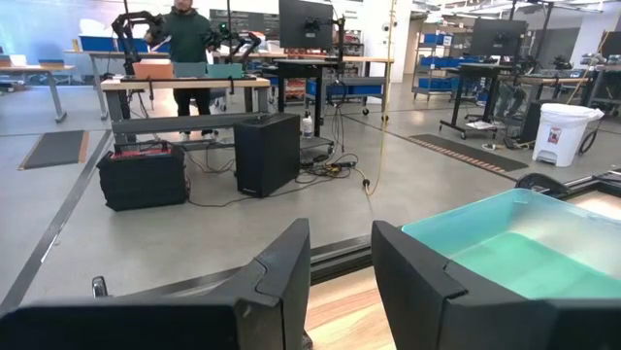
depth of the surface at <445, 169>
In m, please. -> 3.172 m.
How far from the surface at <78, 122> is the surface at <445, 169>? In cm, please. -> 458.4 cm.
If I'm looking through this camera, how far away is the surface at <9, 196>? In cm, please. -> 234.8 cm.
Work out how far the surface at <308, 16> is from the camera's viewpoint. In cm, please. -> 291.1 cm.
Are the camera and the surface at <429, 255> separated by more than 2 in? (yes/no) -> Yes.
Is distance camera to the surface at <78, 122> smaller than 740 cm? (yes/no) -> Yes.
